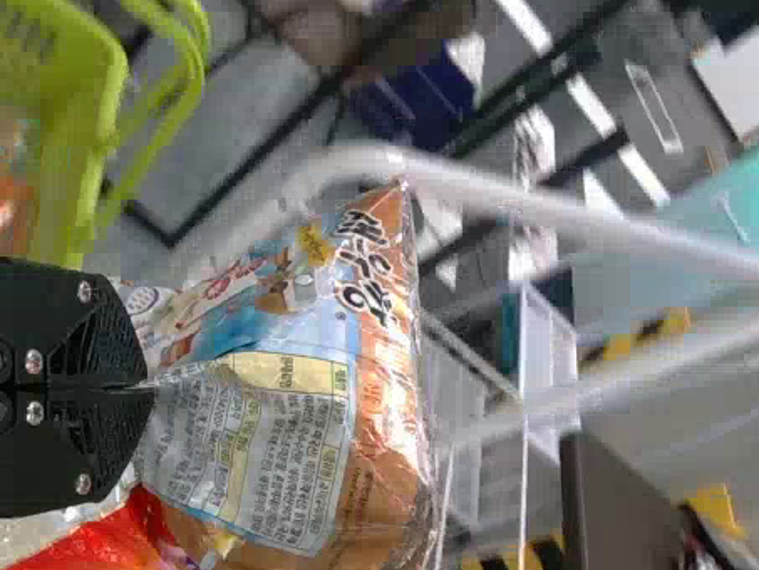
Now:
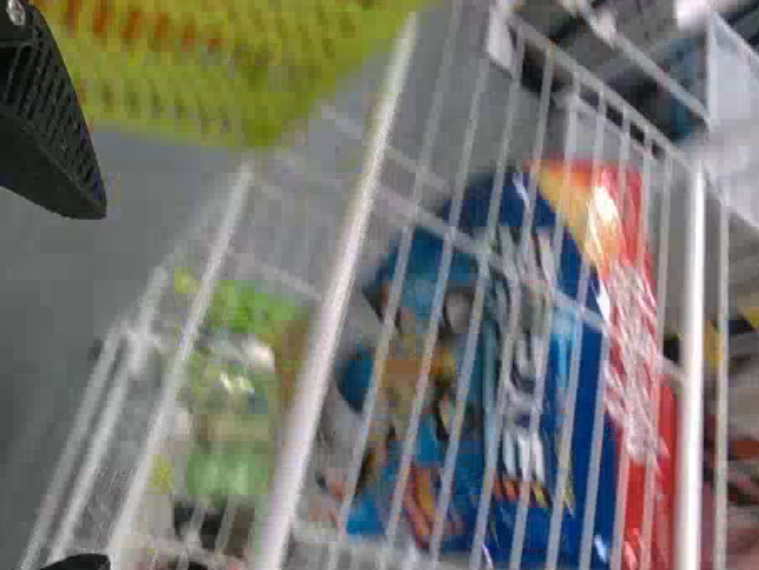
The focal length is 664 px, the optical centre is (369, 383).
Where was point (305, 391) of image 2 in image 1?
out of view
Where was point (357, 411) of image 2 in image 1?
out of view
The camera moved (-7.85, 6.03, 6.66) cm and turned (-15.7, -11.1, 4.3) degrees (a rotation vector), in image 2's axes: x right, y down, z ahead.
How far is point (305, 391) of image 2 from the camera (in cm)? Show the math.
Same point in image 1: out of view, so can't triangulate
Depth by eye ≈ 26.9 cm
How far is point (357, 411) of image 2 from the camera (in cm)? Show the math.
Same point in image 1: out of view, so can't triangulate
Depth by eye ≈ 46.9 cm
